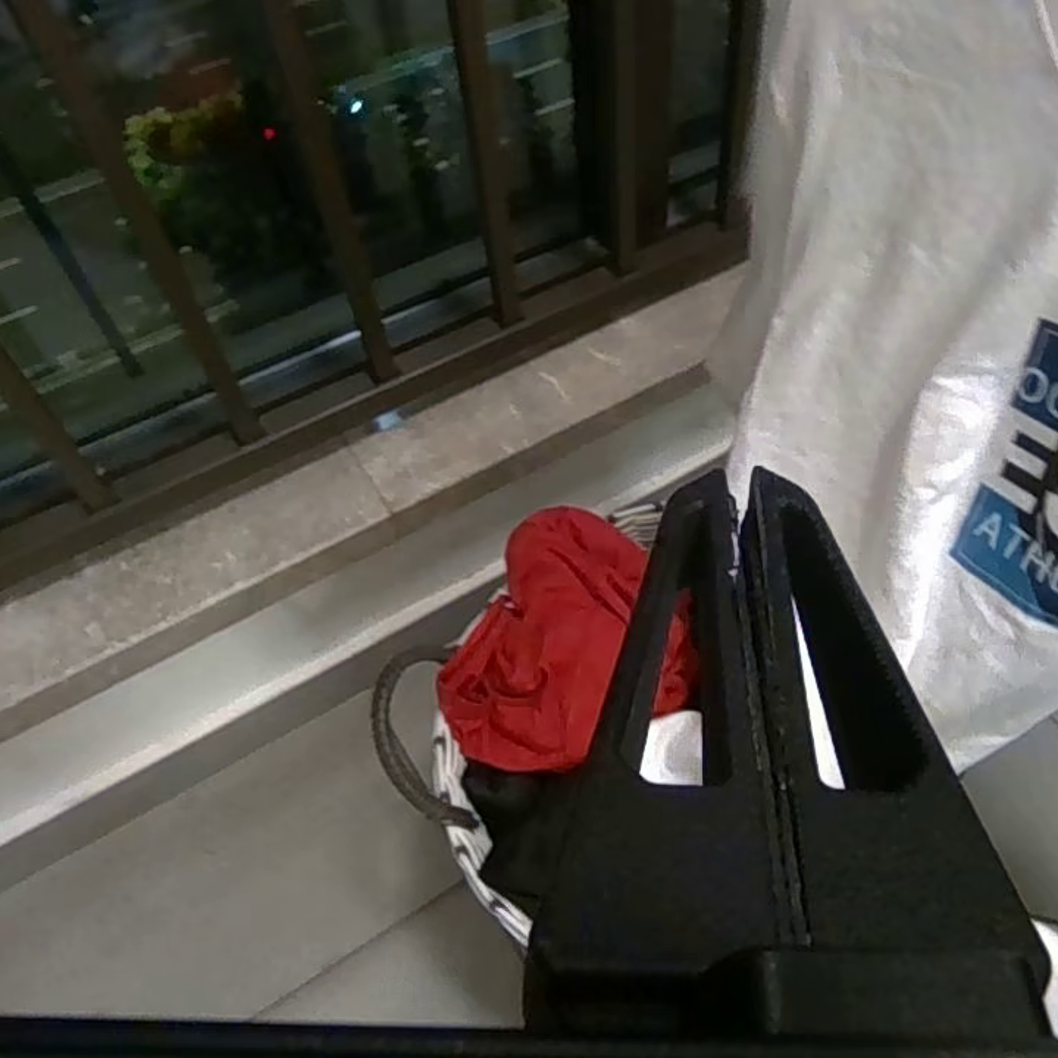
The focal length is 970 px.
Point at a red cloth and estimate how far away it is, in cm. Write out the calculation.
Position in the image: (523, 681)
Endpoints: (496, 766), (577, 509)
Size in pixels = √((577 - 496)² + (766 - 509)²) = 269 px
True size ≈ 19.8 cm
Depth = focal length × true size / size in pixels = 970 × 19.8 / 269 = 71.4 cm
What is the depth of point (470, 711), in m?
0.70
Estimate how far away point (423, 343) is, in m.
1.01
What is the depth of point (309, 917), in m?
1.04
